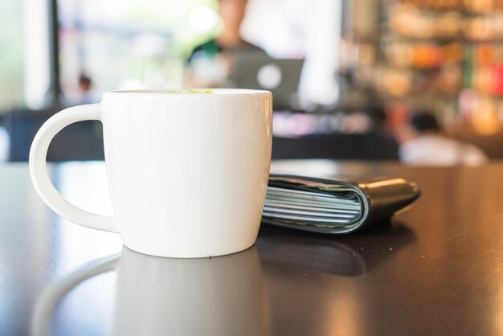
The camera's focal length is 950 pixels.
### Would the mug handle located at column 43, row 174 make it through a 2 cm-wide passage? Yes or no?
no

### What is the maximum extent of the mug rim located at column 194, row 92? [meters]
0.087 m

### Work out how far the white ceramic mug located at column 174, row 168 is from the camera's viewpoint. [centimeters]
46.0 cm

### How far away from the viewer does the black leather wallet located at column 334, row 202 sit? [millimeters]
525 mm

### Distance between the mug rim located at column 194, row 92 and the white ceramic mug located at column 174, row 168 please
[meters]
0.056 m

